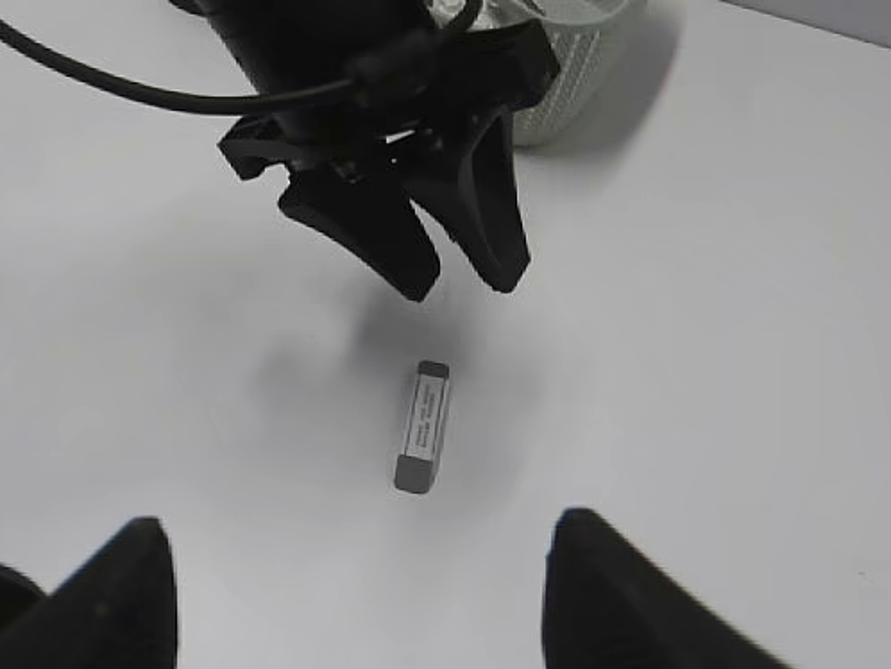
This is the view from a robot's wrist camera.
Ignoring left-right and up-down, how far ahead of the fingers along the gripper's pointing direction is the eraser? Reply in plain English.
Estimated 23.0 cm.

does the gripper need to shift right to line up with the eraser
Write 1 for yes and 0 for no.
1

